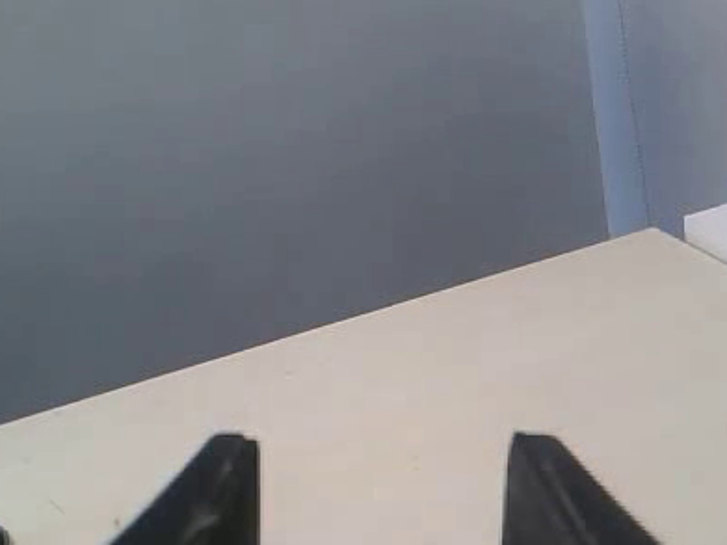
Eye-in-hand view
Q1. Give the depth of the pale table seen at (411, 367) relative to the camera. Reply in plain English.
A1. The pale table seen at (411, 367) lies at roughly 61.1 centimetres from the camera.

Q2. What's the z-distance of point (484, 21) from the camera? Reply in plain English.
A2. The camera depth at point (484, 21) is 90.9 centimetres.

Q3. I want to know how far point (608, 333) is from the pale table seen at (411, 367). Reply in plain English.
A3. Point (608, 333) and the pale table seen at (411, 367) are 13.0 centimetres apart.

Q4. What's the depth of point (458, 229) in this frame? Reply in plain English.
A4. From where the picture was taken, point (458, 229) is about 97.9 centimetres away.

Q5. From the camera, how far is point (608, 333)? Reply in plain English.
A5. Point (608, 333) is at a depth of 59.0 centimetres.

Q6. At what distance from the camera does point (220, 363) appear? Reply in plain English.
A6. Relative to the camera, point (220, 363) sits at a depth of 68.3 centimetres.

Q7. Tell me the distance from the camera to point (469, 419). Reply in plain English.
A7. From the look of it, point (469, 419) is 53.8 centimetres from the camera.

